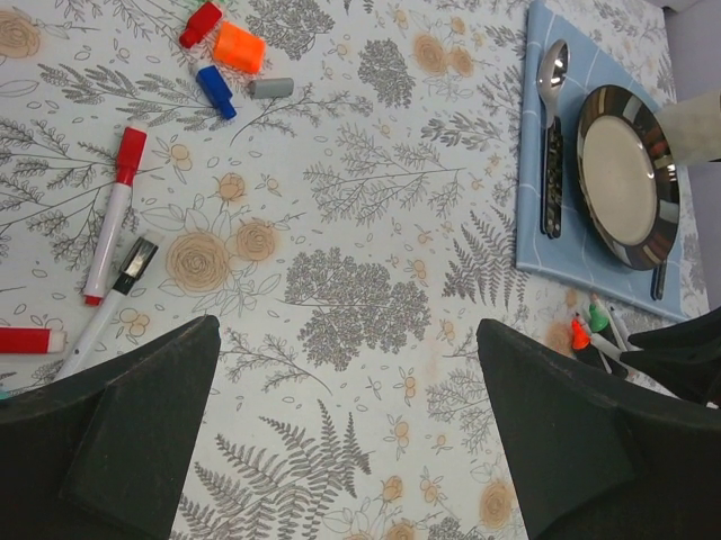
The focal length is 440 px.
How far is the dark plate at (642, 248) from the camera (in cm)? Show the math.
Actual size ≈ 21.9 cm
Edges: (600, 88), (656, 265)
Apparent size = √((656 - 600)² + (265 - 88)²) = 186 px
Depth = focal length × actual size / apparent size = 440 × 21.9 / 186 = 51.8 cm
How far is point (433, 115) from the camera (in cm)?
40.0
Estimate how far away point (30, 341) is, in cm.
22.2
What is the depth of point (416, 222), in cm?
37.5
